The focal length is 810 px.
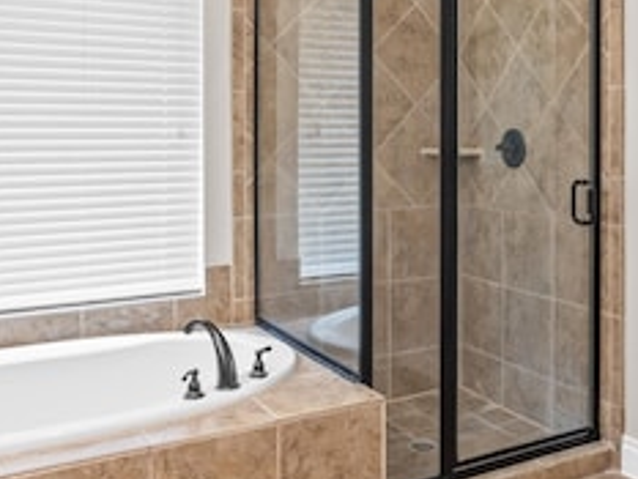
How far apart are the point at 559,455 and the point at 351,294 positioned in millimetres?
956

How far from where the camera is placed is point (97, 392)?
3.05 metres

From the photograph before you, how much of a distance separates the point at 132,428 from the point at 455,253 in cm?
114

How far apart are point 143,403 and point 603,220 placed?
1.78 m

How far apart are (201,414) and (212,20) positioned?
1.65 m

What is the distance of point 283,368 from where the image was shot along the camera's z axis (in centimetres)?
269

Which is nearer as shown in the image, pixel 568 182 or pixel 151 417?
pixel 151 417

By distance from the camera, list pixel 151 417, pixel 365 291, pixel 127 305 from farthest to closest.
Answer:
pixel 127 305 > pixel 365 291 > pixel 151 417

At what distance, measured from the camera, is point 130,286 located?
10.8ft

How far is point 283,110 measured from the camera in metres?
3.13

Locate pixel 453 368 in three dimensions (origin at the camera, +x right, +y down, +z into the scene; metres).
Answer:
(0.47, 0.43, 2.78)

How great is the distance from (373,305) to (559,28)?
3.94 ft

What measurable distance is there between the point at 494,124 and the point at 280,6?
98cm

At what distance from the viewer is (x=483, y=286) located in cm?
285

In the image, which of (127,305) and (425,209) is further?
(127,305)

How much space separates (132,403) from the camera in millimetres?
3084

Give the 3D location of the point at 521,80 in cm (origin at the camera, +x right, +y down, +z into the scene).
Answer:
(74, -57, 280)

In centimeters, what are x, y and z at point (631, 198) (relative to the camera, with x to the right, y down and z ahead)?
(111, -14, 274)

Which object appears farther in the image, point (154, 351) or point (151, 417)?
point (154, 351)

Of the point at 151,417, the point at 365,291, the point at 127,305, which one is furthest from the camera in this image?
the point at 127,305

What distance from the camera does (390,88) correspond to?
2.57 metres

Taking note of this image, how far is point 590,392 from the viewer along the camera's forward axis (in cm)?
298

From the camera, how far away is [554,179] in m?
2.87
